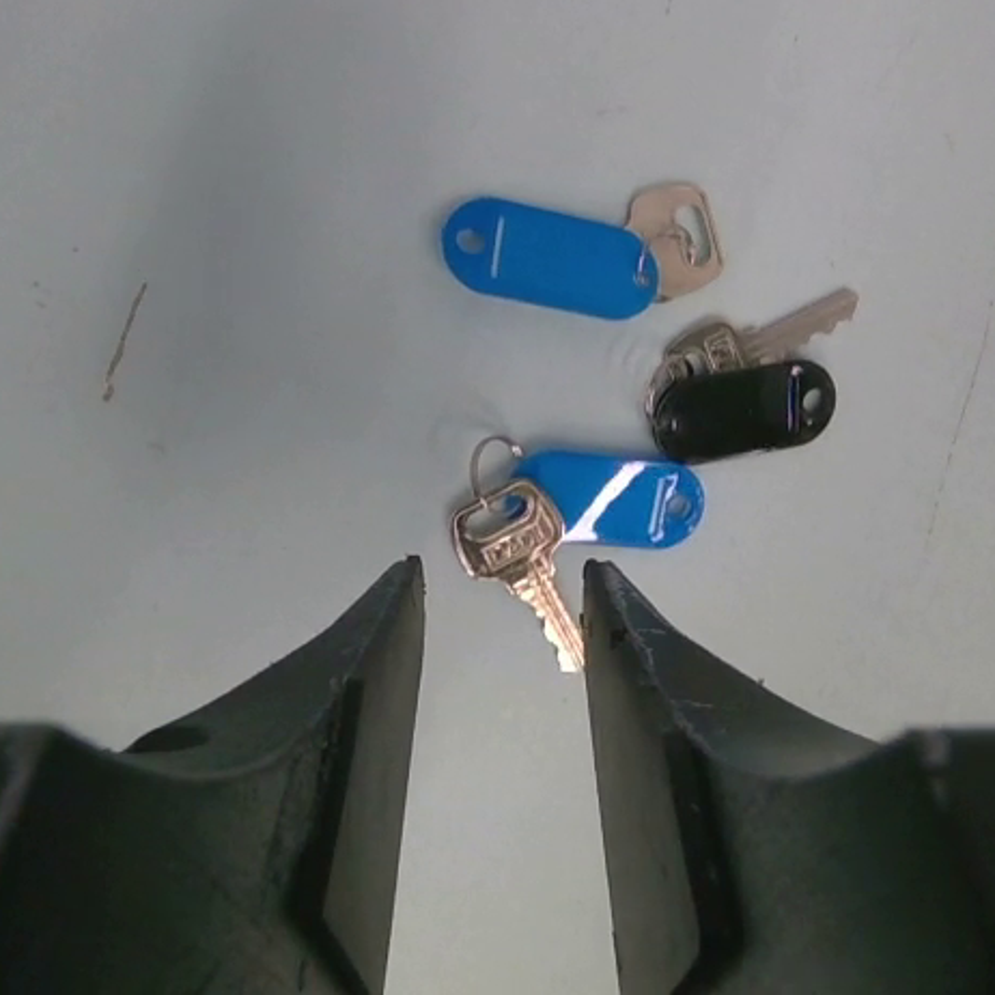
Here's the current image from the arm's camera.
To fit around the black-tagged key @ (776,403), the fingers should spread 20 millimetres.
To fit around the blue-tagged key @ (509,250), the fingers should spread 21 millimetres.
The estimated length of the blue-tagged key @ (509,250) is 50 millimetres.
